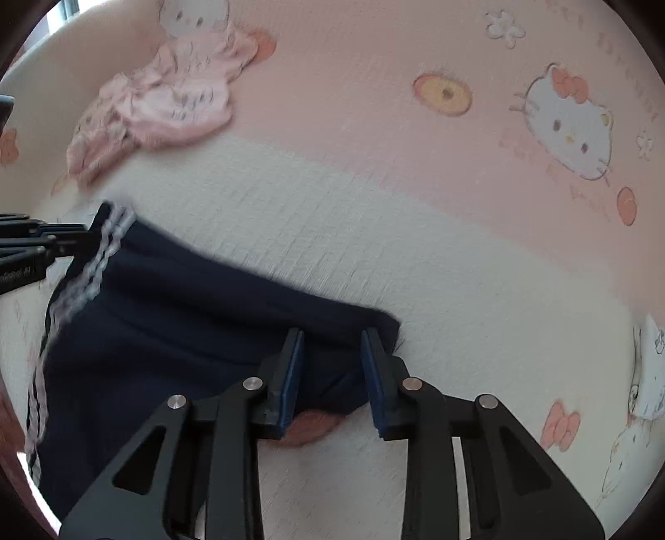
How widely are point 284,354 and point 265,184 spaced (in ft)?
0.391

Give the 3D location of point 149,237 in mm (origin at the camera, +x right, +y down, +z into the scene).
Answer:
(-118, -26, 136)

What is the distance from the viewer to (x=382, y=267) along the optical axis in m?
0.136

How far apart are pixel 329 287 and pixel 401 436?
0.082 m

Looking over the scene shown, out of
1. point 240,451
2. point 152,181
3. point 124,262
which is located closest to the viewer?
point 240,451

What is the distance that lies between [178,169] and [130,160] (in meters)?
0.086

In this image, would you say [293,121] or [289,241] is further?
[293,121]

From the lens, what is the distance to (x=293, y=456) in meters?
0.096

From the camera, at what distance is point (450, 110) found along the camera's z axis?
0.197 meters

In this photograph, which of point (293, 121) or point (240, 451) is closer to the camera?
point (240, 451)

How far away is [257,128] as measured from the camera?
0.193 metres

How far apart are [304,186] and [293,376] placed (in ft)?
0.399

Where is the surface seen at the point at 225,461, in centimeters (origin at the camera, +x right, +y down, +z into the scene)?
(-2.5, 4.4, 4.6)

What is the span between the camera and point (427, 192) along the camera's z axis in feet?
0.522

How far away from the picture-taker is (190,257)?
5.19 inches

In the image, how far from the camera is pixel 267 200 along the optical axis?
15.6 centimetres

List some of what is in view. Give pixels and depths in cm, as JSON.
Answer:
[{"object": "navy garment", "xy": [174, 315], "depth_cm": 11.9}, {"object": "printed sheet", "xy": [374, 232], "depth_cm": 14.5}]

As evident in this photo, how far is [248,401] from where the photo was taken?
6.7 centimetres
